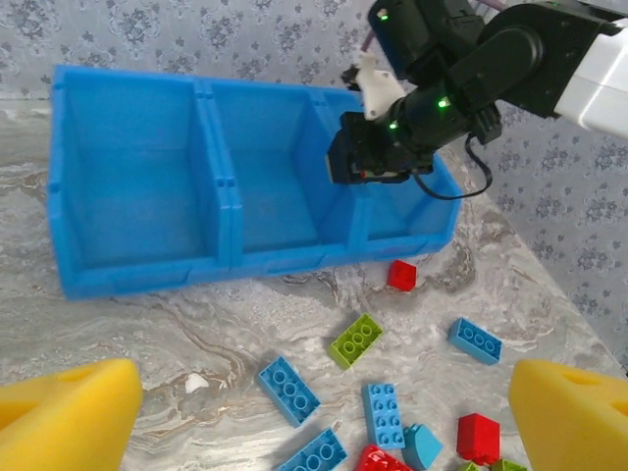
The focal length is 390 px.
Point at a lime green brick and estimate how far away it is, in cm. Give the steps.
Position in the image: (360, 336)
Edge pixels: (345, 331), (364, 350)
Span in pixels = sqrt((364 - 345)^2 + (350 - 331)^2) = 27 px
Real span: about 3.0 cm
Depth = focal length * real span / span in pixels = 390 * 3.0 / 27 = 43.3 cm
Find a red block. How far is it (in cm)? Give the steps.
Position in the image: (478, 432)
Edge pixels: (457, 439), (499, 439)
Span in pixels = 499 - 457 = 42 px
Real span: about 4.4 cm
Depth = focal length * real span / span in pixels = 390 * 4.4 / 42 = 40.9 cm
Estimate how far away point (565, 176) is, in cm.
66.7
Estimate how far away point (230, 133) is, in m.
0.534
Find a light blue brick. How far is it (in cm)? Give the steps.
Position in the image: (280, 382)
Edge pixels: (268, 366), (308, 416)
Span in pixels = sqrt((308 - 268)^2 + (416 - 366)^2) = 64 px
Real span: about 6.4 cm
Depth = focal length * real span / span in pixels = 390 * 6.4 / 64 = 39.0 cm
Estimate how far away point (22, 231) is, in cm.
40.7
